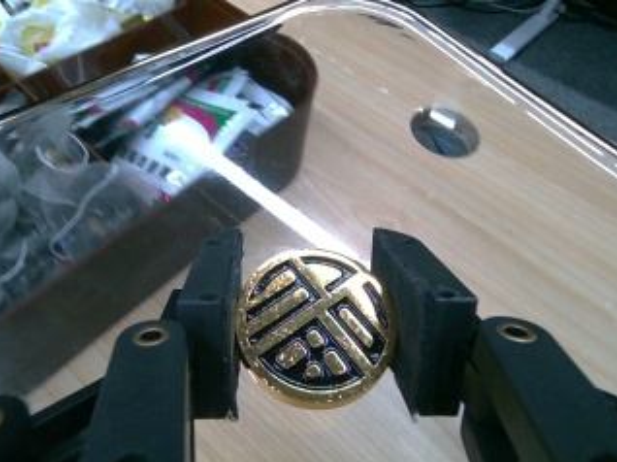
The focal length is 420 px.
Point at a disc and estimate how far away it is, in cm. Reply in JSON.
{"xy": [315, 327], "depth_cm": 8.4}
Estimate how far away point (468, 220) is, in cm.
26.2
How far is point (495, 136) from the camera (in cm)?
30.5
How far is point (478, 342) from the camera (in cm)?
6.9
